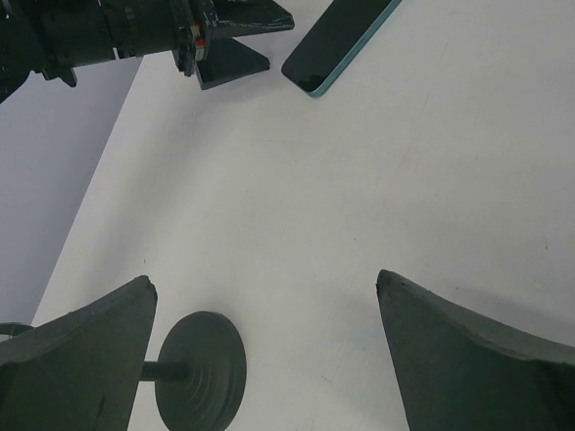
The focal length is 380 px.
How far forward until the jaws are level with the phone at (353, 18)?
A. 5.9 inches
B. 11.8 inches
B.
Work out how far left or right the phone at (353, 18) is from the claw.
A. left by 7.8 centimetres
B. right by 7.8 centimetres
B.
